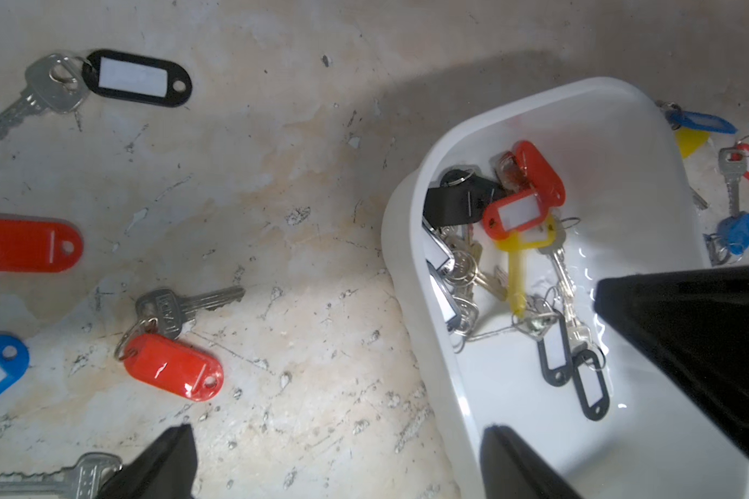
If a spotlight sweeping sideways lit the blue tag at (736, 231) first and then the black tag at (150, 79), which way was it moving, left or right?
Left.
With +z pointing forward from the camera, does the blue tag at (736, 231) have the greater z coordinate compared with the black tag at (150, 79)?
Yes.
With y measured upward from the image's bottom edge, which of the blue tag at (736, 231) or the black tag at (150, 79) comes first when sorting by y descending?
The black tag.
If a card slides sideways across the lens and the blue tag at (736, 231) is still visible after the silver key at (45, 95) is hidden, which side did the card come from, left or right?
Left.
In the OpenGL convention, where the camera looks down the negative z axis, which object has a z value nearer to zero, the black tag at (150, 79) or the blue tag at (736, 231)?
The black tag.
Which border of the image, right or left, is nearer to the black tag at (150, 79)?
Left.
